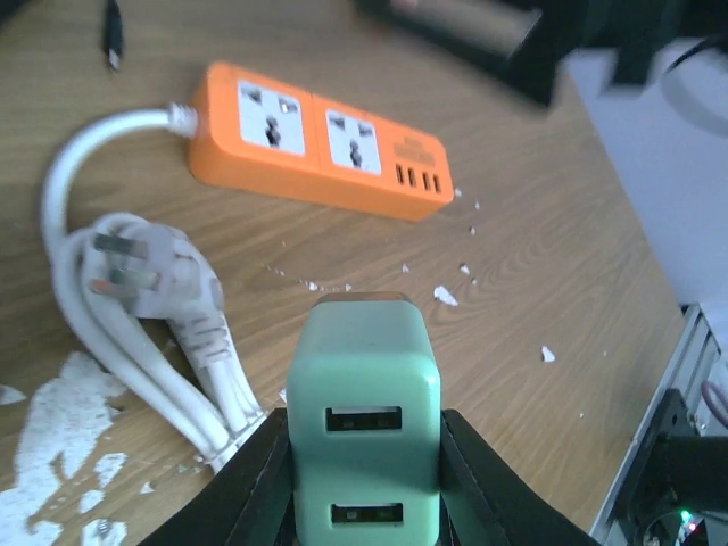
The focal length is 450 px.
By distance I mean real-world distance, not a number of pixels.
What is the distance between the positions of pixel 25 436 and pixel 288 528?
121mm

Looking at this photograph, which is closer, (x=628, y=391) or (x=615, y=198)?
(x=628, y=391)

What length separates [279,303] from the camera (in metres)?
0.226

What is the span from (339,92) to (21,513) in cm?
27.0

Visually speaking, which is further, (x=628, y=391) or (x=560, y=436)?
(x=628, y=391)

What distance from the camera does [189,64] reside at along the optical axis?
0.233 metres

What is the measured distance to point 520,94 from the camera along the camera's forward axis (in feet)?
0.477

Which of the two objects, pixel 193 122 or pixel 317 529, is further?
pixel 193 122

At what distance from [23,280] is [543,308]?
0.352m

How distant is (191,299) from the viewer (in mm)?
164

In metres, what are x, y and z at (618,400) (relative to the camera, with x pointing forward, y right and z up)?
(0.412, 0.238, -0.115)

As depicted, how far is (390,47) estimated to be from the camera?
0.348 m

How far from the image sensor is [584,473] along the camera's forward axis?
346mm

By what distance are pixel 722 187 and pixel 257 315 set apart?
61.1 cm

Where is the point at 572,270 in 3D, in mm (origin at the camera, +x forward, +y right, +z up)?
(429, 203, 7)

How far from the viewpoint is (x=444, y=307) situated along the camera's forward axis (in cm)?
30.1

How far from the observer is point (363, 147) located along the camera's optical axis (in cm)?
25.0

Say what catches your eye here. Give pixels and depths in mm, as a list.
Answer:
- orange plastic power strip [319, 142]: 231 mm
- mint-green boxy USB charger plug [362, 381]: 74 mm
- wooden table [546, 262]: 401 mm
